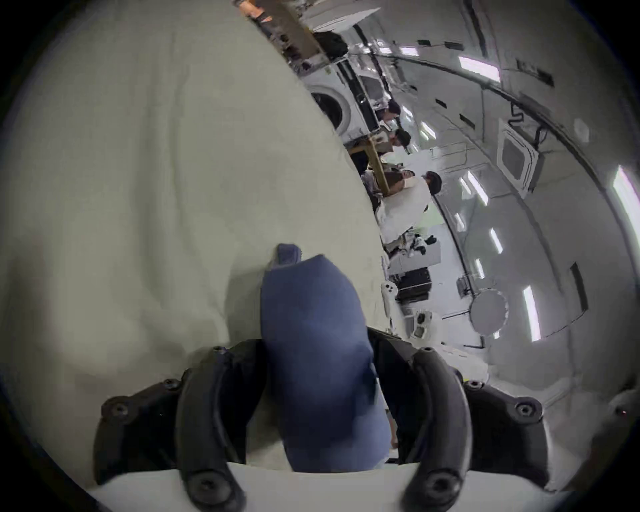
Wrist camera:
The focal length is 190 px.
Prompt: Depth reading at pixel (376,129)? Tell me briefly.
Response: It's 1.157 m away.

Prompt: I need to know: is pixel (333,121) over 0.7 m from the camera? Yes or no?
Response: Yes

Prompt: Does pixel (261,129) appear closer to the camera than pixel (358,285) in this picture? Yes or no?
Response: Yes

Prompt: Report the depth value at pixel (358,191). Tell me briefly.
Response: It's 0.811 m away.

Prompt: Compute the depth of pixel (417,235) in camera coordinates. Tell me briefly.
Response: About 3.926 m from the camera.

